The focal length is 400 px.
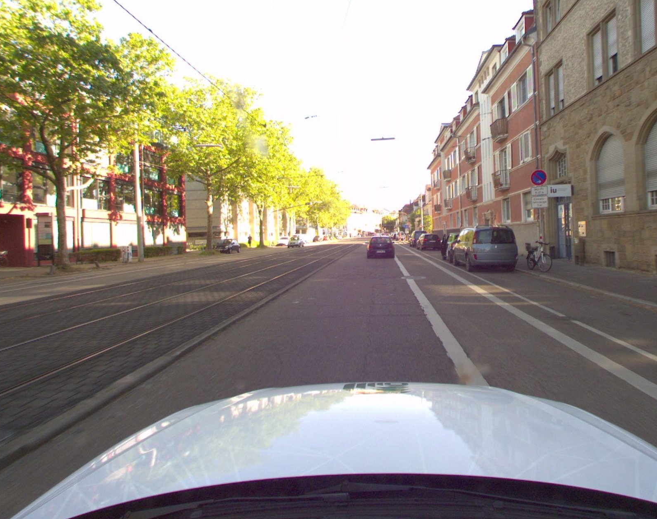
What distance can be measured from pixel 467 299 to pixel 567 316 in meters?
2.35

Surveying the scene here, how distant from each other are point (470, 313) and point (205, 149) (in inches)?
1150

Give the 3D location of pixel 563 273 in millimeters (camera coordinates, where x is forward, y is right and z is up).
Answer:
(12723, 7947, -460)

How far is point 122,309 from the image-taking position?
849cm

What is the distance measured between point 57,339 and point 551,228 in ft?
61.1

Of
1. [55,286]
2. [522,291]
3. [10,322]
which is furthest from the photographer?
[55,286]

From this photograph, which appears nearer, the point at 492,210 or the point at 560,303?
the point at 560,303

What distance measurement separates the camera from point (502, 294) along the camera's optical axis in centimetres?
950

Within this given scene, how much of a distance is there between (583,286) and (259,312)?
27.1ft

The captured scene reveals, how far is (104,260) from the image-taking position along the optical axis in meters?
29.5

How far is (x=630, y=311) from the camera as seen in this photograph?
713cm

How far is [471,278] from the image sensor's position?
12887mm

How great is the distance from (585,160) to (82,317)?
1624 centimetres

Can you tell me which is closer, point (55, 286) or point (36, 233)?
point (55, 286)

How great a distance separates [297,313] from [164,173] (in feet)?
101

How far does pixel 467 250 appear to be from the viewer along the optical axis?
14479 millimetres

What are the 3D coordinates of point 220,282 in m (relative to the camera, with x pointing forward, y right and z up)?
(12.66, -3.20, -0.65)

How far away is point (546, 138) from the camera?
17.4 meters

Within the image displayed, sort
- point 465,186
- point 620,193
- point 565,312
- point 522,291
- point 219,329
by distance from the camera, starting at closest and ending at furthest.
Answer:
point 219,329, point 565,312, point 522,291, point 620,193, point 465,186

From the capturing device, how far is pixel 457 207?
39.1m

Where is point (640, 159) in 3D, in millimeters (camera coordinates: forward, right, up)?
(11080, 9587, 3007)

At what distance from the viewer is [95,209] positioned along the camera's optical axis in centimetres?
3112

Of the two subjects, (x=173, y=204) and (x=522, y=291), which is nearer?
(x=522, y=291)
